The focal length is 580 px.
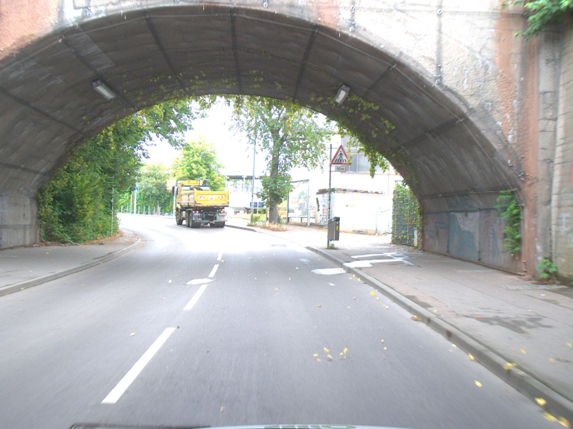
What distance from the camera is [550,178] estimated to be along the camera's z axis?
12.2 m

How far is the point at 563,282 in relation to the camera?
1154 centimetres

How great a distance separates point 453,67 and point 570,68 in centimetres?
229

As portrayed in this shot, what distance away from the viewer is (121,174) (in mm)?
30787

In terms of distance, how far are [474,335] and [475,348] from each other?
0.21 m

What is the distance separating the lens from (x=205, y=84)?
19208mm

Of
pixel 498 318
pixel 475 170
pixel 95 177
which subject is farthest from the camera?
pixel 95 177

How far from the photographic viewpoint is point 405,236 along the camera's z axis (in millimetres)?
24369

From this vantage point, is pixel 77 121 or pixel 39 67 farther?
pixel 77 121

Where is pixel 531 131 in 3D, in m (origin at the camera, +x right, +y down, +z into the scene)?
(5.33, -1.73, 12.64)

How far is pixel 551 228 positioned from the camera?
12067 mm

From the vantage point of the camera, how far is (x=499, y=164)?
13039 mm

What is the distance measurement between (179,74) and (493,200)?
381 inches

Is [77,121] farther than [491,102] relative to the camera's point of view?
Yes

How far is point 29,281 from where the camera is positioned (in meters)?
11.8

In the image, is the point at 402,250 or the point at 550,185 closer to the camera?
the point at 550,185

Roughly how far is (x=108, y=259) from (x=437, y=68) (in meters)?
11.3

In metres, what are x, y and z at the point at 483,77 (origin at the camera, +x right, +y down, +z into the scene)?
(4.29, -2.86, 12.65)

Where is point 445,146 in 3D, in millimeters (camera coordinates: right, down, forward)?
(4185, -1715, 15251)

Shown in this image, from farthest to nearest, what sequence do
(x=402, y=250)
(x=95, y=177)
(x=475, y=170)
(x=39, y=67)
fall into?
(x=95, y=177) → (x=402, y=250) → (x=475, y=170) → (x=39, y=67)

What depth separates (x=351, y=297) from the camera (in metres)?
10.5

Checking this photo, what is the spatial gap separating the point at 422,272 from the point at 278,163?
25.5 metres

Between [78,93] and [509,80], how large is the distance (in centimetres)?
1128
